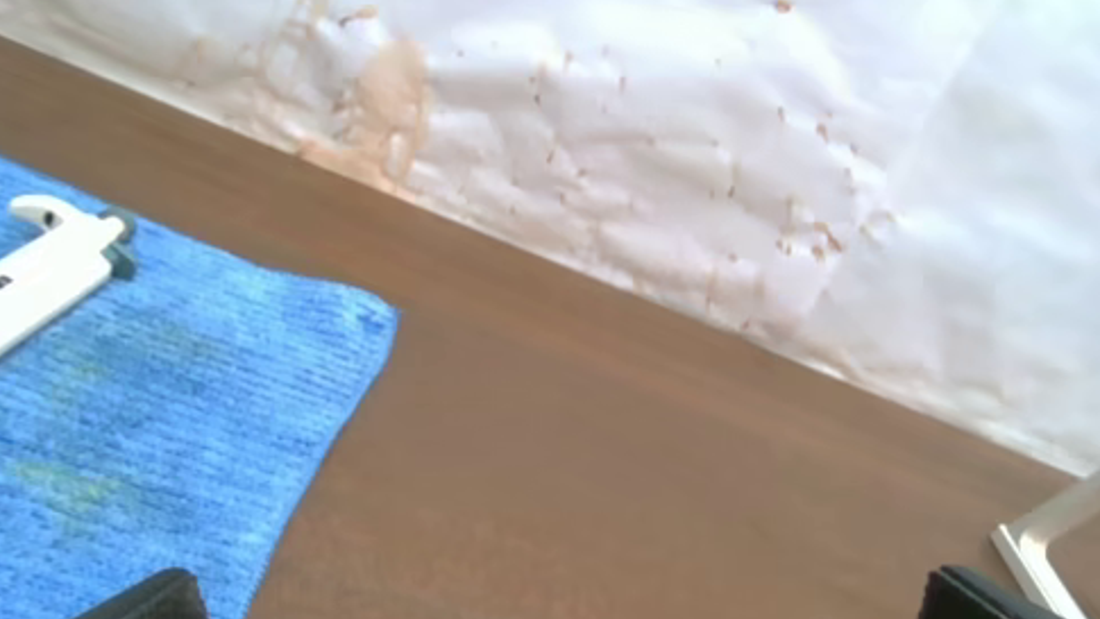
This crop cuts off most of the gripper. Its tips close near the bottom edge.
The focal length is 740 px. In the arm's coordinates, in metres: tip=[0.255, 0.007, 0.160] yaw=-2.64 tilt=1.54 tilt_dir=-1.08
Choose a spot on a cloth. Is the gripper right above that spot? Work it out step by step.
Cloth: pixel (105, 477)
Where the gripper would land: below the image
Offset right in the image: about -0.123 m
Offset up in the image: about 0.143 m
Image right, in the arm's axes = (cos(yaw), sin(yaw)) = (cos(-2.64), sin(-2.64)) = (-0.877, -0.481)
Image up, in the arm's axes = (-sin(yaw), cos(yaw)) = (0.481, -0.877)
Move = offset right * image right + offset up * image up = -0.123 * (-0.877, -0.481) + 0.143 * (0.481, -0.877) = (0.177, -0.066) m
New position = tip + move = (0.255, 0.007) + (0.177, -0.066) = (0.432, -0.059) m
Length of the move = sqrt(0.177^2 + (-0.066)^2) = 0.189 m
Lined up (within 0.02 m)? 0.189 >= 0.02, so no
